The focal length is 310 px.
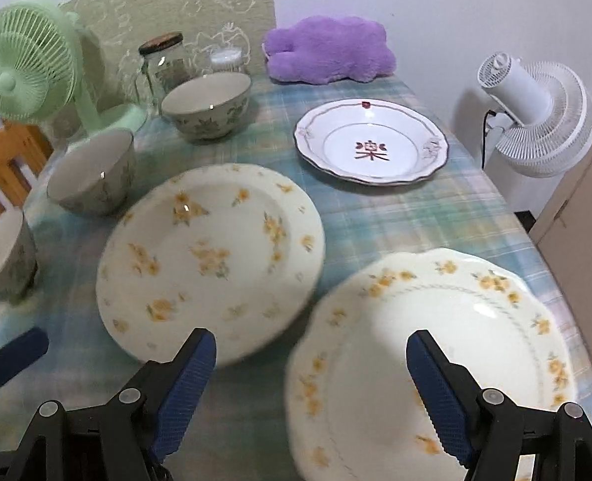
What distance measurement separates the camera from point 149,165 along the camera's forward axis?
1.245 ft

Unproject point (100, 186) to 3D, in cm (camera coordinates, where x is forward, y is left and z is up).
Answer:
(26.7, 20.2, 5.8)

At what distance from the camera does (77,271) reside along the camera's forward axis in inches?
11.00

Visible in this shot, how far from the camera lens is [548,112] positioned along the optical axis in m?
0.42

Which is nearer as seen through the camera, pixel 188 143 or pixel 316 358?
pixel 316 358

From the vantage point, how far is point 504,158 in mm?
547

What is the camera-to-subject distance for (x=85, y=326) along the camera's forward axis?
238 millimetres

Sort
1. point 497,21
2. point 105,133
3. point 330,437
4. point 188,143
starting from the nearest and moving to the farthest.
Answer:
1. point 330,437
2. point 105,133
3. point 188,143
4. point 497,21

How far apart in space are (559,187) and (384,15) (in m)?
0.97

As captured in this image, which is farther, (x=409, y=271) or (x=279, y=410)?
(x=409, y=271)

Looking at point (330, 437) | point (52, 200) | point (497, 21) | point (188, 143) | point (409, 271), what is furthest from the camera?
point (497, 21)

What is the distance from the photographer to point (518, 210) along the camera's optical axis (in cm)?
105.4

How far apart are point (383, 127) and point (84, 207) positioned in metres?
0.37

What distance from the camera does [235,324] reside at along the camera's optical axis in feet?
0.66

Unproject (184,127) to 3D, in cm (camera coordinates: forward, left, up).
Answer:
(34.6, 13.9, 14.1)

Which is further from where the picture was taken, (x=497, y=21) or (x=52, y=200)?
(x=497, y=21)

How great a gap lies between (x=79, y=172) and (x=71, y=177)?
0.01 m

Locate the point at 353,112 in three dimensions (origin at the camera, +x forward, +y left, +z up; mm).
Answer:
(375, -74, 170)

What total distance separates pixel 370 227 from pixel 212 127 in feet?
0.74

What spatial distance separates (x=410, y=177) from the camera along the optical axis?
276mm

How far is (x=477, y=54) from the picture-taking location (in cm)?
52.5

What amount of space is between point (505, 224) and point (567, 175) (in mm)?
990

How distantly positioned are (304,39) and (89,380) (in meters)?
0.55
